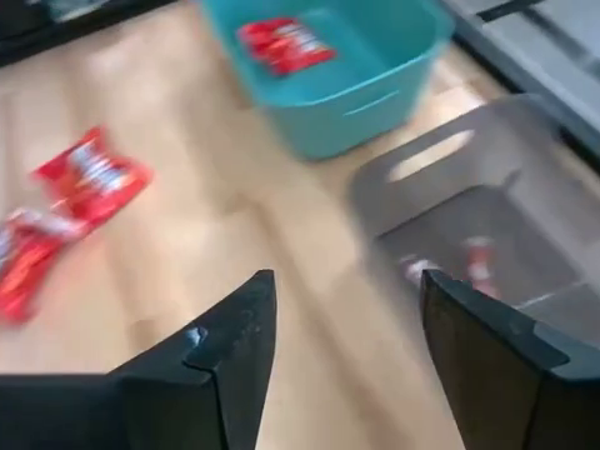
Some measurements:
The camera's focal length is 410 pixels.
Suppose you drive the end effector forward by 3.6 inches. Would you still come up short of the red packet seen at column 95, row 180?
yes
Does the red packet seen at column 95, row 180 appear on the right-hand side relative to the gripper?
no
